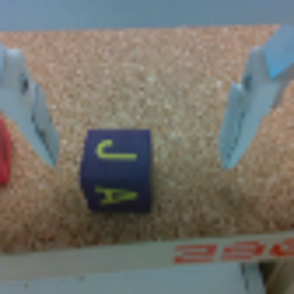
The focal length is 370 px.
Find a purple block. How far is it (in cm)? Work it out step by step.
Pixel: (117, 173)
Opposite edges: (82, 171), (148, 171)
Span in pixels = 148 − 82 = 66 px
Real span ≈ 3.2 cm
Distance from the camera = focal length × real span / span in pixels = 370 × 3.2 / 66 = 17.9 cm
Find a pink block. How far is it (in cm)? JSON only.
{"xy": [8, 152], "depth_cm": 22.1}
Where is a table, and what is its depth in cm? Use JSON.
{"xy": [166, 71], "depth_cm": 27.7}
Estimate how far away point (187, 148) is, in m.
0.231
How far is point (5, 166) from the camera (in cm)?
21.4
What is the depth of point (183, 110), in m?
0.251
